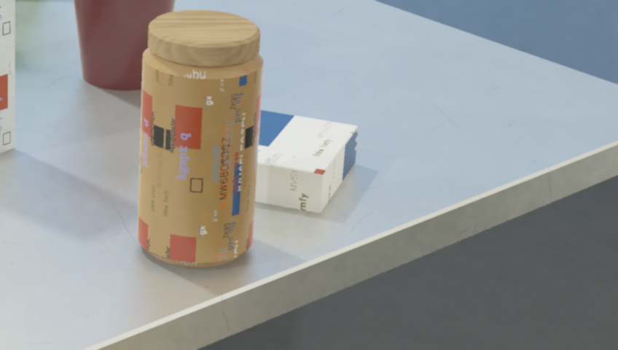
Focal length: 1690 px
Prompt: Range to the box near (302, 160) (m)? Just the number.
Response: 1.11

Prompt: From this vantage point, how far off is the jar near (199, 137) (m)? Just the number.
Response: 0.98

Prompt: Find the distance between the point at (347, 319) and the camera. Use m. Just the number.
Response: 2.94

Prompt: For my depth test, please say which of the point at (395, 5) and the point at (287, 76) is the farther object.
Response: point at (395, 5)

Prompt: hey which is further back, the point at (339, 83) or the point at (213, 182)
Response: point at (339, 83)

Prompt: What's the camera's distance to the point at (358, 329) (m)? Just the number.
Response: 2.91

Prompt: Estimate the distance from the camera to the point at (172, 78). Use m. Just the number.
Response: 0.97

